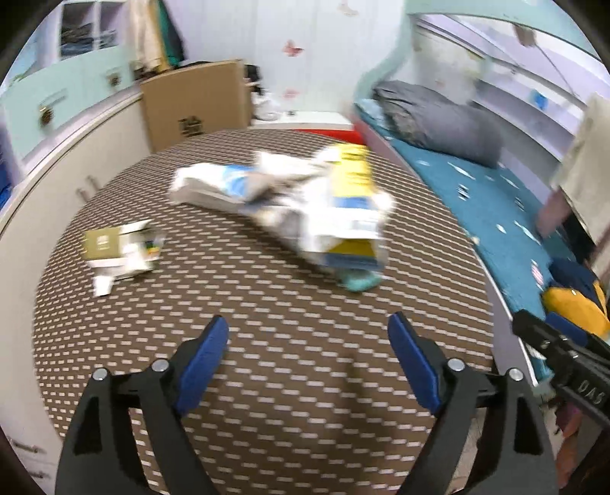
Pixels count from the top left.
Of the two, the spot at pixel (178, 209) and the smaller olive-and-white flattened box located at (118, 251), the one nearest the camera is the smaller olive-and-white flattened box located at (118, 251).
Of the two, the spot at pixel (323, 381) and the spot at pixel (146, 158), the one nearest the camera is the spot at pixel (323, 381).
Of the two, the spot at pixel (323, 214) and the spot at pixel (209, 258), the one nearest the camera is the spot at pixel (323, 214).
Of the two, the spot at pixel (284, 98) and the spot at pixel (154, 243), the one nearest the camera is the spot at pixel (154, 243).
